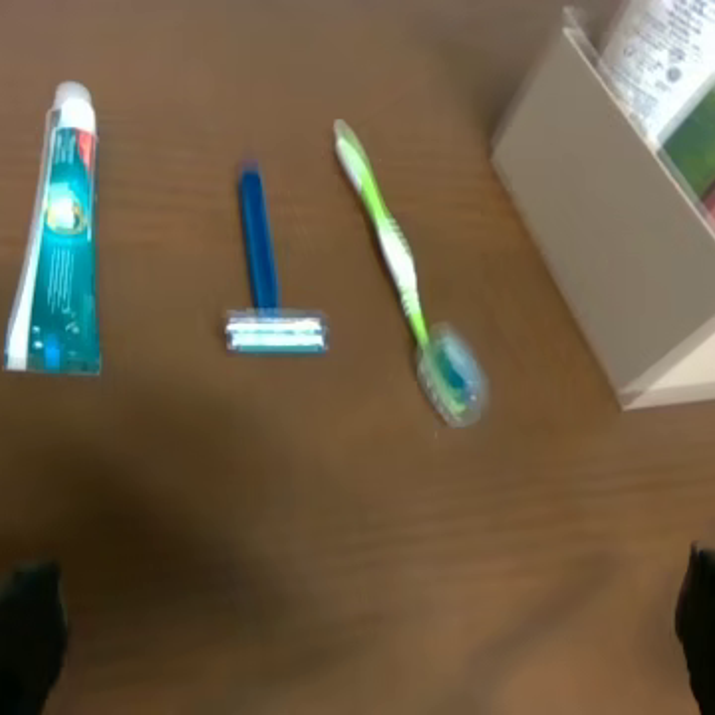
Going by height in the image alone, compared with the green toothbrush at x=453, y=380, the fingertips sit lower.
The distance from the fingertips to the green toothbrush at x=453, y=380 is 0.189m.
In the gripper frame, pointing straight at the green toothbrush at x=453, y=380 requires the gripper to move down.
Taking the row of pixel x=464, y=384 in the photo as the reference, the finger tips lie below it.
